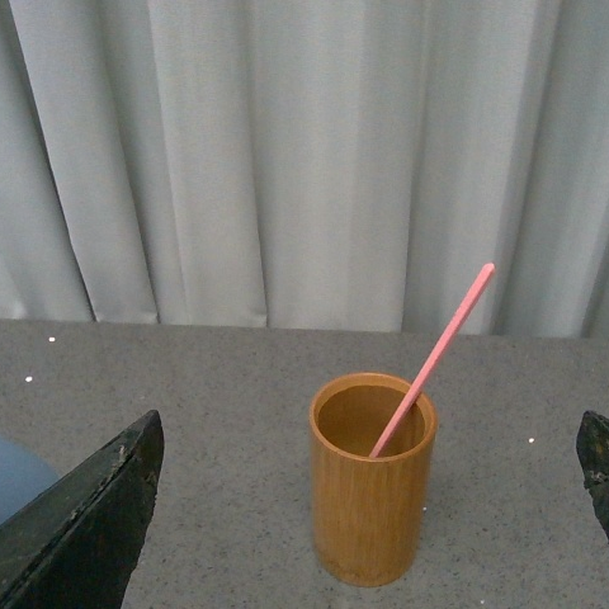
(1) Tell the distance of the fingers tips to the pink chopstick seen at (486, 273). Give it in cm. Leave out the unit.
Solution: 23.7
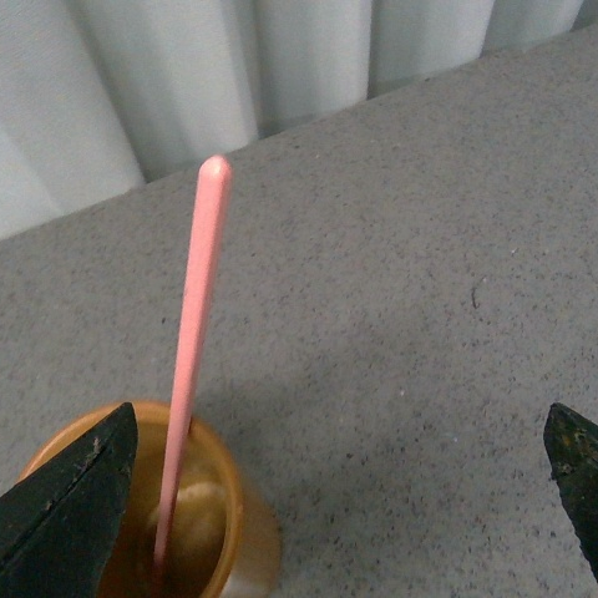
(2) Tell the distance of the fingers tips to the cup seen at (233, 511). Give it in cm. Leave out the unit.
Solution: 7.9
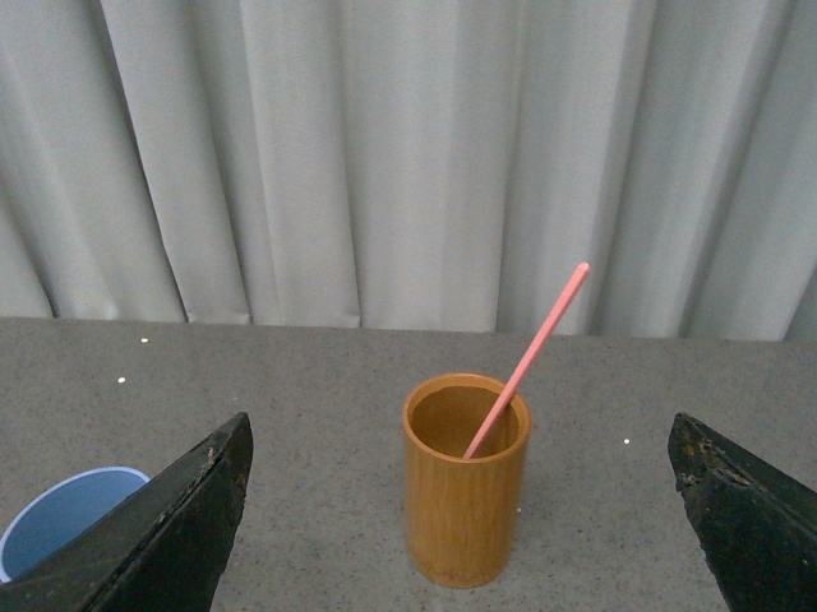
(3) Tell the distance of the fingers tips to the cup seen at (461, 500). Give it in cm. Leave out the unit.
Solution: 22.6
